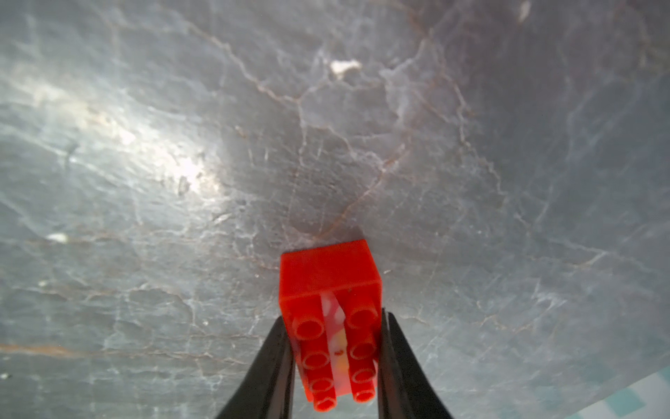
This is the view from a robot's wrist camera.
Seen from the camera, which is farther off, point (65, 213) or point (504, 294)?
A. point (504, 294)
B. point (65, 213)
A.
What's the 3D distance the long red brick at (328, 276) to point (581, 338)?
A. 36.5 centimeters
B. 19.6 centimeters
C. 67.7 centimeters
B.
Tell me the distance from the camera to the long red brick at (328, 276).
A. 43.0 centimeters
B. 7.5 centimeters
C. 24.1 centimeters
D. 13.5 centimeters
B.
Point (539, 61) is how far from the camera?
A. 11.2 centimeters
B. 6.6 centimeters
B.
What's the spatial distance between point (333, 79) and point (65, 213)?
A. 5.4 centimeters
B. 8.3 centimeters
B.
